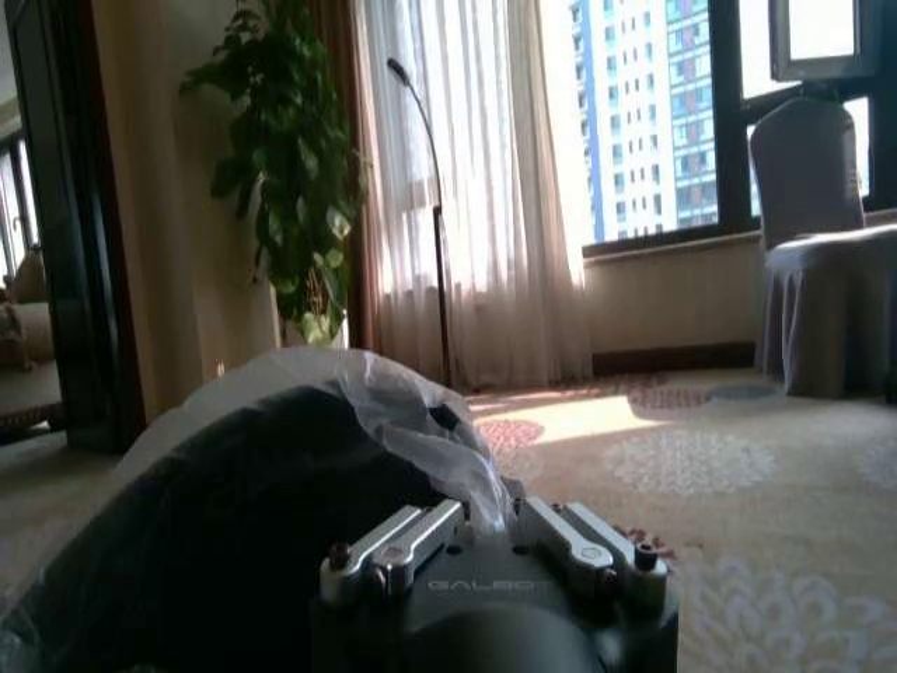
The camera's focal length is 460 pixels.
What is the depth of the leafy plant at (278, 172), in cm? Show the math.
Actual size: about 66.8 cm
Edge pixels: (212, 193), (352, 150)
Size in the image = sqrt((352 - 212)^2 + (193 - 150)^2) = 146 px
Distance = focal length * actual size / size in the image = 460 * 66.8 / 146 = 210.5 cm
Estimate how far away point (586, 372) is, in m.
2.355
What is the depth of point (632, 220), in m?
2.385
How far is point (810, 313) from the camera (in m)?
1.548
